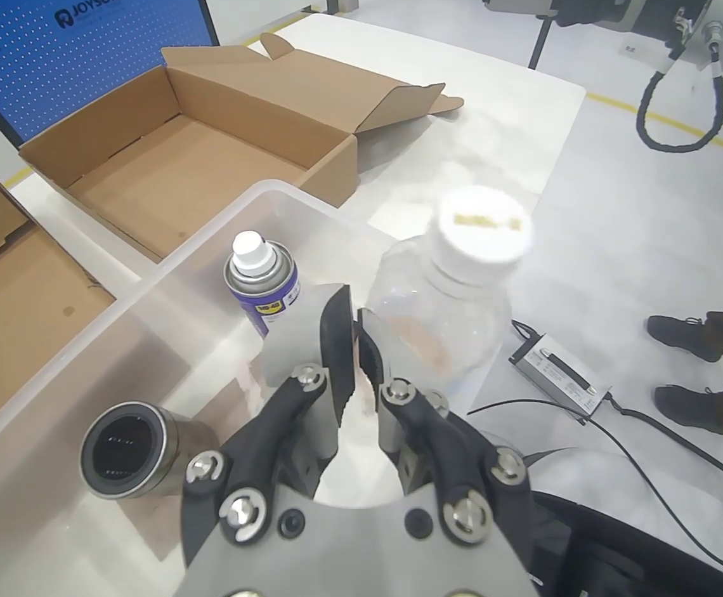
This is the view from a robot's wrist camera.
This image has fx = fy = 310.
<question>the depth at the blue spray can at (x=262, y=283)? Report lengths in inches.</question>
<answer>6.7</answer>
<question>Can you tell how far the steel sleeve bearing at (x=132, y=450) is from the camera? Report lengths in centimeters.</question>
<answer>16.8</answer>
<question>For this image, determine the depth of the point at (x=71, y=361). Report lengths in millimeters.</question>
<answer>157</answer>
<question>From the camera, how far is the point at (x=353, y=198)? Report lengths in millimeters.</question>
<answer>359</answer>
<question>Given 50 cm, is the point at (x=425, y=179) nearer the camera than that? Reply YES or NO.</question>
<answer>YES</answer>
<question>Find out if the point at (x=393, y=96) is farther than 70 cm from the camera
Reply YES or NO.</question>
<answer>NO</answer>
